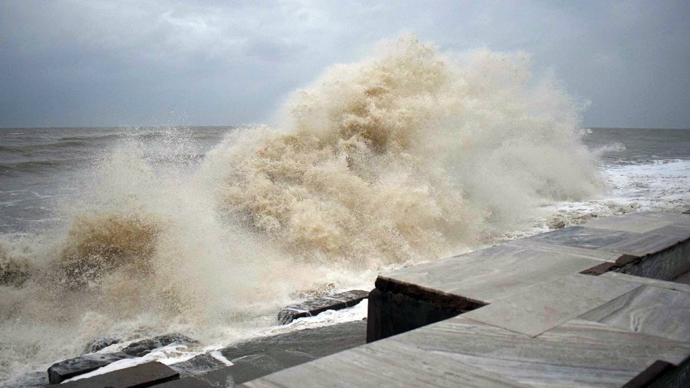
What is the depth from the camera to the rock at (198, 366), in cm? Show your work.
Opposite edges: (171, 366), (226, 363)
Physical size across the view ≈ 36.2 cm
Size in the image = √((226 - 171)² + (366 - 363)²) = 55 px
Focal length ≈ 530 px
Distance from the camera = focal length · physical size / size in the image = 530 · 36.2 / 55 = 348.8 cm
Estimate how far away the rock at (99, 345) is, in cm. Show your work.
Opposite edges: (85, 350), (115, 338)
Physical size across the view ≈ 25.2 cm
Size in the image = √((115 - 85)² + (350 - 338)²) = 32 px
Distance from the camera = focal length · physical size / size in the image = 530 · 25.2 / 32 = 417.4 cm
